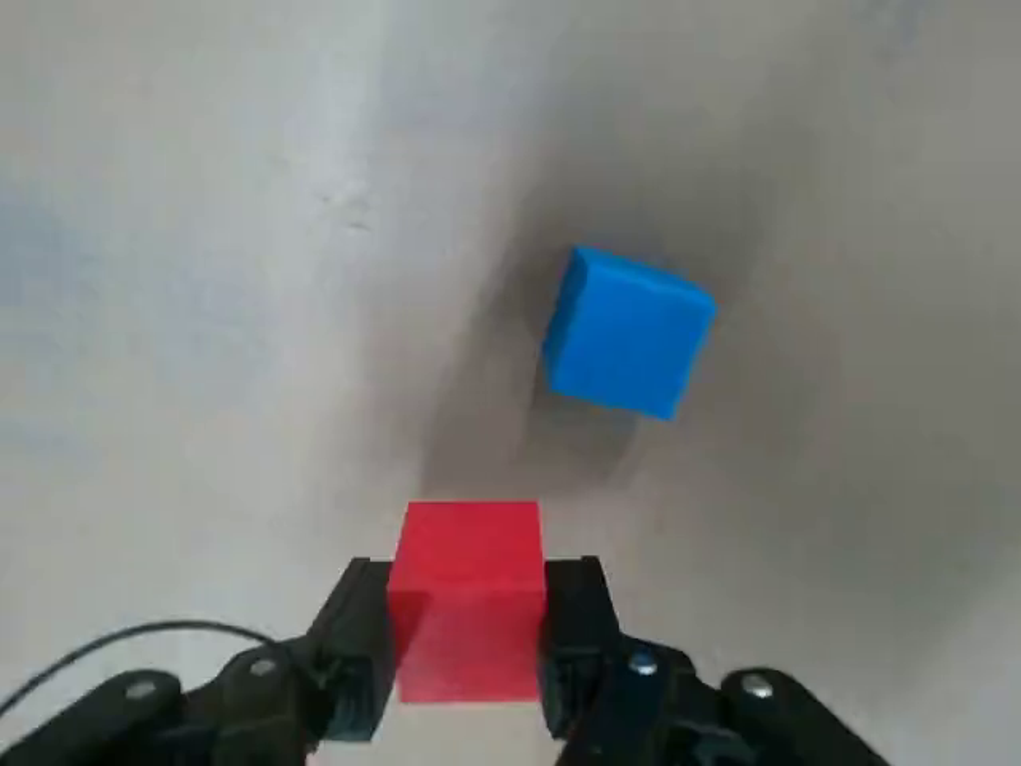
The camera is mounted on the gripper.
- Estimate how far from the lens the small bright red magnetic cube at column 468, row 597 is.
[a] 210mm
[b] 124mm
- b
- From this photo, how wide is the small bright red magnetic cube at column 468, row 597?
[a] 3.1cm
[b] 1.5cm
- a
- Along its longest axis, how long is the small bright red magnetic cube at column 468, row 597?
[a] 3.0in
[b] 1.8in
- b
